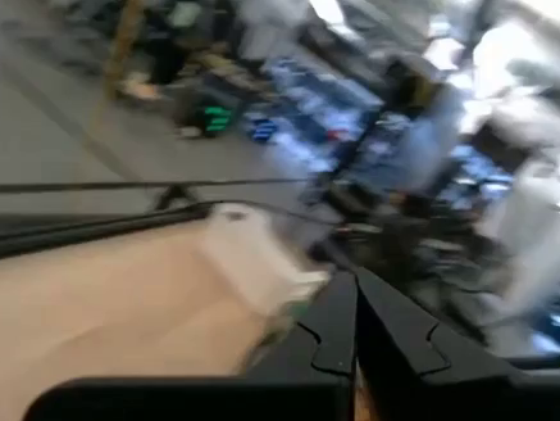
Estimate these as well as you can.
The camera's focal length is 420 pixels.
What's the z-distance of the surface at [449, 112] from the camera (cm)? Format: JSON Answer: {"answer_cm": 401}
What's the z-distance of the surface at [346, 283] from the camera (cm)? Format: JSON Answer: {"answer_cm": 10}
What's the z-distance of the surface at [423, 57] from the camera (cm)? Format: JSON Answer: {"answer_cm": 435}
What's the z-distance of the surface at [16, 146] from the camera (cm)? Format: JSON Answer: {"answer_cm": 238}
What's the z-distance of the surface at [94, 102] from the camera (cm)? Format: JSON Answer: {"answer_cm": 374}
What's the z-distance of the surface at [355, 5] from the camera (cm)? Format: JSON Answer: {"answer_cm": 450}
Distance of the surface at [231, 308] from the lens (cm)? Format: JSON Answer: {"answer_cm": 60}
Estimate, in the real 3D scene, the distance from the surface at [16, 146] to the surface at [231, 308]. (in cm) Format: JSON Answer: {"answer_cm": 230}
